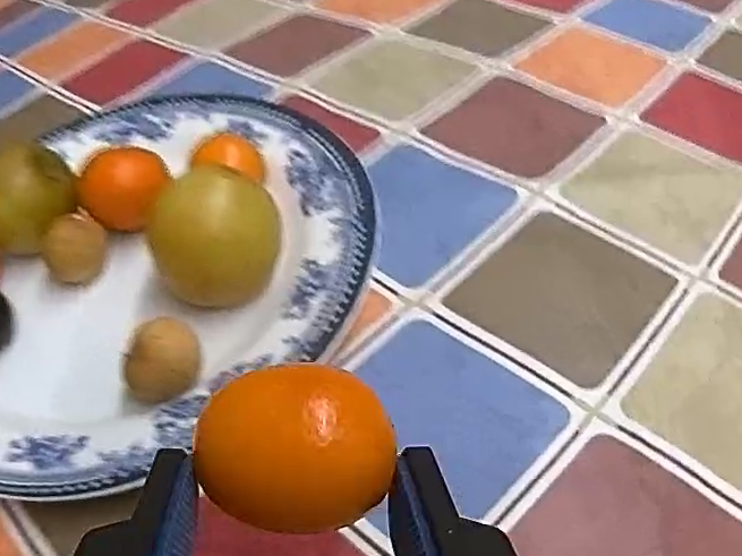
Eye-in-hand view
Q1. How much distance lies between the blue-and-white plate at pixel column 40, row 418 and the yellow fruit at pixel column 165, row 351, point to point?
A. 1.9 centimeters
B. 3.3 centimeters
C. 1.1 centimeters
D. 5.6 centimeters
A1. D.

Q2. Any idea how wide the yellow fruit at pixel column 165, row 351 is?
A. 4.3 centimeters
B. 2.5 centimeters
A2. B.

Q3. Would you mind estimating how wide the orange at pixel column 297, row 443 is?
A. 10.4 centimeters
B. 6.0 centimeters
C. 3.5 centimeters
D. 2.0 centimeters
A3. C.

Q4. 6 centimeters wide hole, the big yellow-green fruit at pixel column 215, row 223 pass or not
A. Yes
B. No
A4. A.

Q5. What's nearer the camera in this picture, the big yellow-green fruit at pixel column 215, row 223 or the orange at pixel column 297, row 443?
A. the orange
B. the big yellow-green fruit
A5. A.

